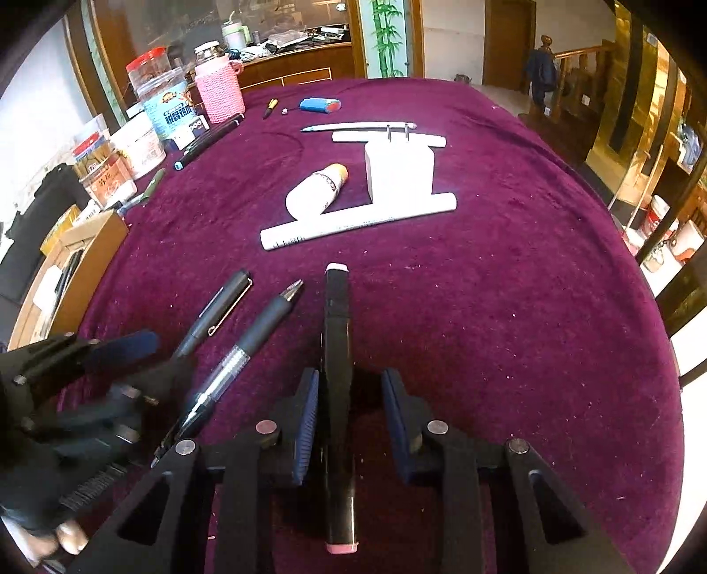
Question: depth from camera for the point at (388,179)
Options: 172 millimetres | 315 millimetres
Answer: 172 millimetres

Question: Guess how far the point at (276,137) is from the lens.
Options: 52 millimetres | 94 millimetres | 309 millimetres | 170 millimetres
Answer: 309 millimetres

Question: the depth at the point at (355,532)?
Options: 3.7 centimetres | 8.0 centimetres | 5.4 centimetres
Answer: 8.0 centimetres

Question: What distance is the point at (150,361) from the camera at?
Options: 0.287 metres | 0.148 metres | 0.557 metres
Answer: 0.148 metres

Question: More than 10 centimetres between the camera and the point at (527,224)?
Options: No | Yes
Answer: Yes

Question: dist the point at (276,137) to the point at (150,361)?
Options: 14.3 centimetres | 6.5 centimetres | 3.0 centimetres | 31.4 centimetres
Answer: 31.4 centimetres

